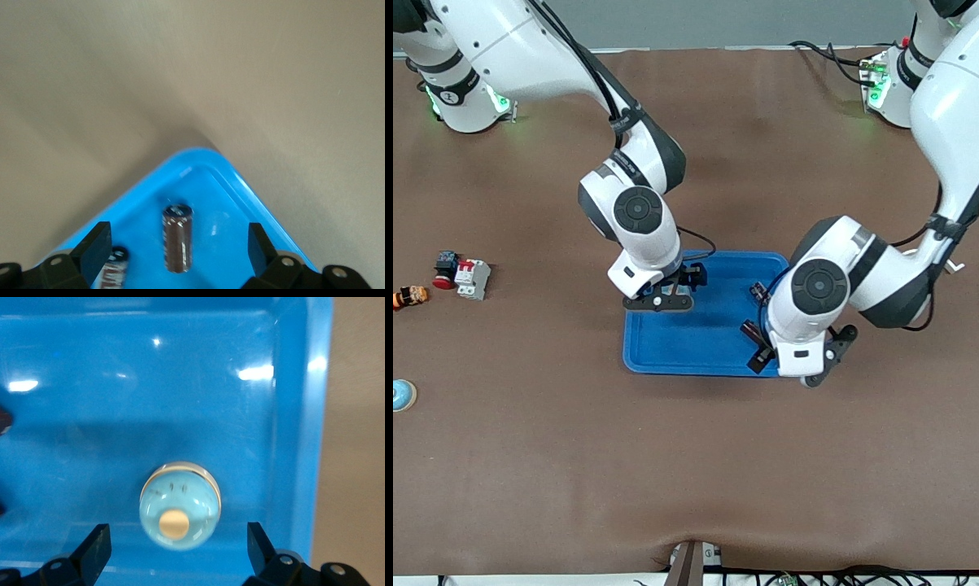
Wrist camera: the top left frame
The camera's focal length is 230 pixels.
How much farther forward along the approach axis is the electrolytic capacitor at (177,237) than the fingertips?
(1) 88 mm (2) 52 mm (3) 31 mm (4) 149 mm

2

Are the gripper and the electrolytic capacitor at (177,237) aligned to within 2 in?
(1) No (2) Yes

2

